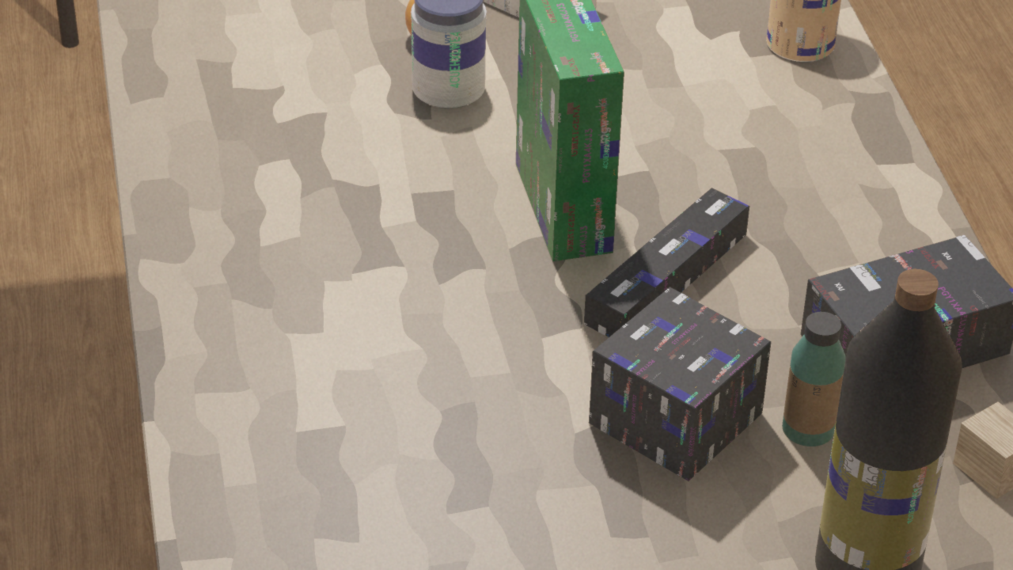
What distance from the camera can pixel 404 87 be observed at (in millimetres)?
2406

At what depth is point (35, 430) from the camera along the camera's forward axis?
3013 millimetres

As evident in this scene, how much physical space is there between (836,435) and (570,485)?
0.881ft

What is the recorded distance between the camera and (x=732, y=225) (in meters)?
2.194

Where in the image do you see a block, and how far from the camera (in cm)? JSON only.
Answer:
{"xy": [988, 449], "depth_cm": 195.3}

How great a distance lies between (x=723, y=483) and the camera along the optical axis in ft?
6.494

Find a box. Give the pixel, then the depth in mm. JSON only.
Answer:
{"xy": [569, 125], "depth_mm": 2093}

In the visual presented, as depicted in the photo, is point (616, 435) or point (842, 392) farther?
point (616, 435)

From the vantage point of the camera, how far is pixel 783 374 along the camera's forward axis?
208.4cm

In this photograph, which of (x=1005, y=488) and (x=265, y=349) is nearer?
(x=1005, y=488)

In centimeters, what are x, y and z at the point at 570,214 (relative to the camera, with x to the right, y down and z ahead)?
(6.1, -6.6, 216.3)

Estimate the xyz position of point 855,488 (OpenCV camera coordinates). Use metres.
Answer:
(0.275, 0.160, 1.805)

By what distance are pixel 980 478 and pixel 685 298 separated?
11.75 inches

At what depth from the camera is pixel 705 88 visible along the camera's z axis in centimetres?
241.4

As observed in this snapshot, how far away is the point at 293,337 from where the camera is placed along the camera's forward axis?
6.924 feet

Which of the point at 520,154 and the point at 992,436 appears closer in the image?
the point at 992,436

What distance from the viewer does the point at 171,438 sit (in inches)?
79.08

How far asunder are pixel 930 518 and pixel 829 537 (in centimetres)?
8.2

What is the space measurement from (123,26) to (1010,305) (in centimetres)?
100.8
